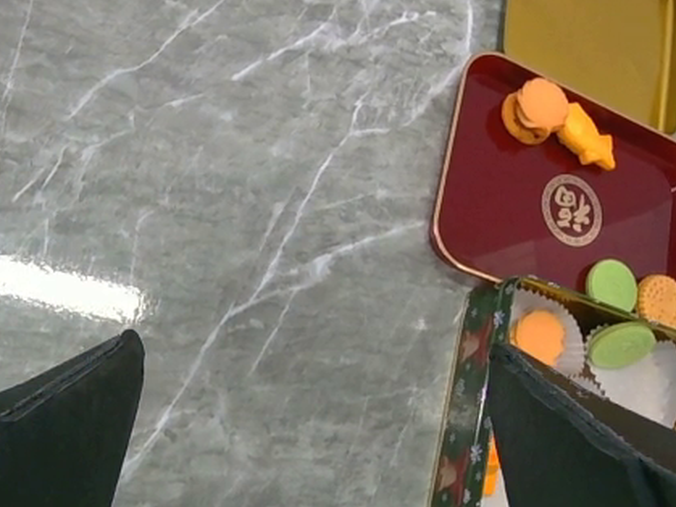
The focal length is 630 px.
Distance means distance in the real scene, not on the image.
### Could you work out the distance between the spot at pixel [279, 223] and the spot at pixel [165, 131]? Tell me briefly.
About 88 mm apart.

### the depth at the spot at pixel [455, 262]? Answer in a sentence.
The depth is 413 mm.

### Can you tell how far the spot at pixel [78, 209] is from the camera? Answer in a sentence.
The spot at pixel [78, 209] sits about 354 mm away.

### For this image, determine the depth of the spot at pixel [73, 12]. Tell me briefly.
About 377 mm from the camera.

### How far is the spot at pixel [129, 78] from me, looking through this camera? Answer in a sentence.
It's roughly 381 mm from the lens.

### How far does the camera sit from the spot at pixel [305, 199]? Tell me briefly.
Depth: 404 mm.

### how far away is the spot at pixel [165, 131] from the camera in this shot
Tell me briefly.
Estimated at 381 mm.

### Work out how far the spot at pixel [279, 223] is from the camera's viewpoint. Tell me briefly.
394 mm or so.

